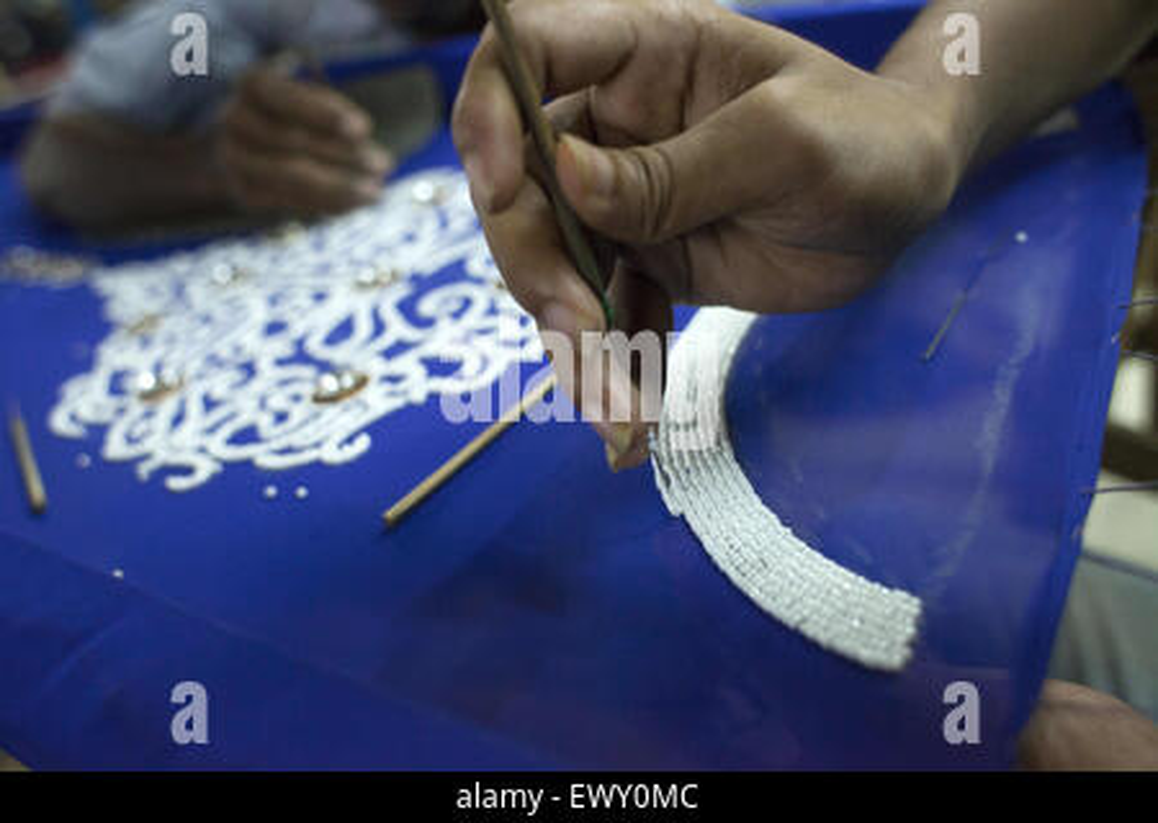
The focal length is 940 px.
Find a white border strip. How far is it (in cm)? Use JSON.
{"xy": [757, 525], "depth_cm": 31.6}
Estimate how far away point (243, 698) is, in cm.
30.2
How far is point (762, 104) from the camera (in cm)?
29.1
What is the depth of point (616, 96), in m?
0.341
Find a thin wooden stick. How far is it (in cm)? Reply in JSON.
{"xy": [467, 453], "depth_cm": 37.4}
